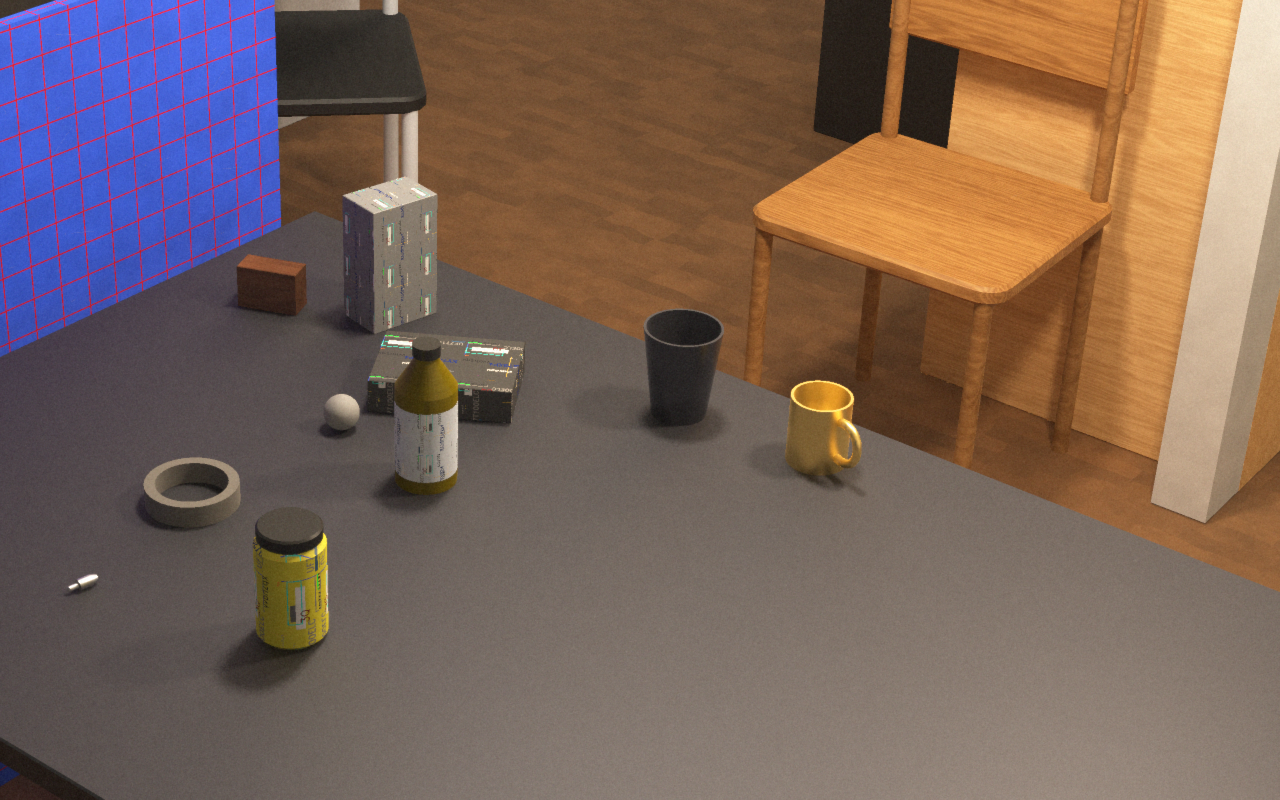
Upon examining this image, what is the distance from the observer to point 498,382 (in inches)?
103.93

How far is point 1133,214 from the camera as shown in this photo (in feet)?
12.395

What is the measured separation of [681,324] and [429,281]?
343mm

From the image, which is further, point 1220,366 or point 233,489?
point 1220,366

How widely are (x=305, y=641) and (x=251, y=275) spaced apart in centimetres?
70.5

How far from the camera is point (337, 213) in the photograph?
4603 mm

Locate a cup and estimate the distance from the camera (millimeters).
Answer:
(681, 363), 2605 millimeters

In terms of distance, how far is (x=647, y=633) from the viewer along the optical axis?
2.308m

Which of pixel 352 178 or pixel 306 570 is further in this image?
pixel 352 178

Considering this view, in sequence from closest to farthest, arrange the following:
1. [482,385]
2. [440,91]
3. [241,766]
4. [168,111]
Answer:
[241,766]
[482,385]
[168,111]
[440,91]

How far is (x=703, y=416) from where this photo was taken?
2669 mm

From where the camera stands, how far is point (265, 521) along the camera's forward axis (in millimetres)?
2221

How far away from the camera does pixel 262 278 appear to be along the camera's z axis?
2.824 meters

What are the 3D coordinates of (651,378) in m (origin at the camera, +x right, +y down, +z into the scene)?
(0.013, -0.024, 2.642)

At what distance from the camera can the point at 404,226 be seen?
276.9 cm

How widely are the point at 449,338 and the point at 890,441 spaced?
518mm

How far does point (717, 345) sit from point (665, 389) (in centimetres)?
7.7

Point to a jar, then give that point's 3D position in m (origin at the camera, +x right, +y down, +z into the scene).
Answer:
(290, 578), at (-0.326, 0.167, 2.209)

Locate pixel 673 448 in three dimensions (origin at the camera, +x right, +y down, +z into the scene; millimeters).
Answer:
(37, 54, 2613)
